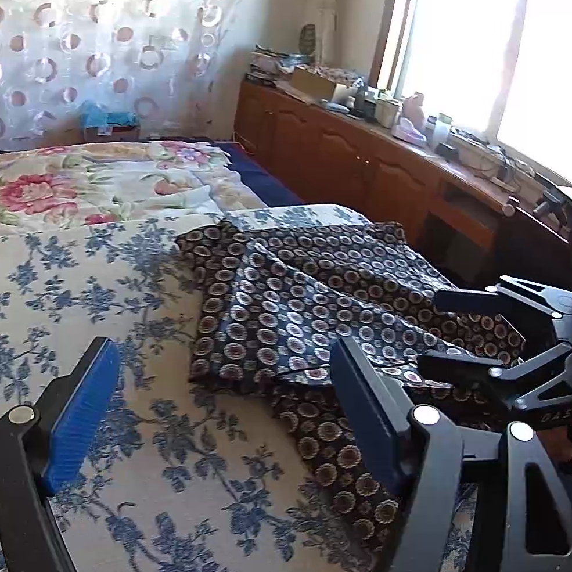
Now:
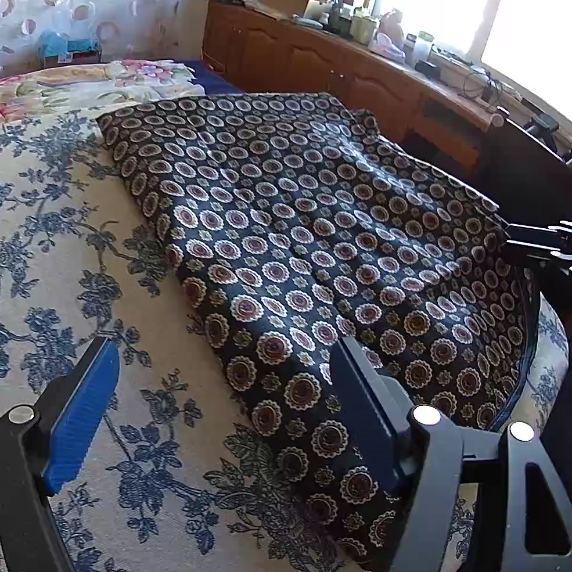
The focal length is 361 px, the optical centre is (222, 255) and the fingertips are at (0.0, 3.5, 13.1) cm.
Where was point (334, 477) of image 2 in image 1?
[371, 507]
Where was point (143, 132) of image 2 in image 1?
[214, 260]
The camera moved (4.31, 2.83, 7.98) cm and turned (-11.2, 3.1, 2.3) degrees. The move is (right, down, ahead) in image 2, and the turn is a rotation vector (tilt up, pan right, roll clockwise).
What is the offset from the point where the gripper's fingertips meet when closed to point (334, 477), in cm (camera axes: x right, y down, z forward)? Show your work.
Match in image 1: (371, 507)
Lens distortion: too large to triangulate
Depth by eye ≈ 11.7 cm
Right of the camera ≈ 4.4 cm
Down from the camera ≈ 8.7 cm
From the fingertips = (right, down, depth) - fingertips = (4.4, 8.7, 11.7) - (0.0, 3.5, 13.1) = (4.4, 5.2, -1.4) cm
Would closing now pinch that exact spot? no
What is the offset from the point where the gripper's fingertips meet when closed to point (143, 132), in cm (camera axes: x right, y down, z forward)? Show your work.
Match in image 1: (214, 260)
Lens distortion: too large to triangulate
Depth by eye ≈ 26.9 cm
Right of the camera ≈ -6.3 cm
Down from the camera ≈ -9.7 cm
From the fingertips = (right, down, depth) - fingertips = (-6.3, -9.7, 26.9) - (0.0, 3.5, 13.1) = (-6.3, -13.2, 13.8) cm
Would closing now pinch that exact spot? no
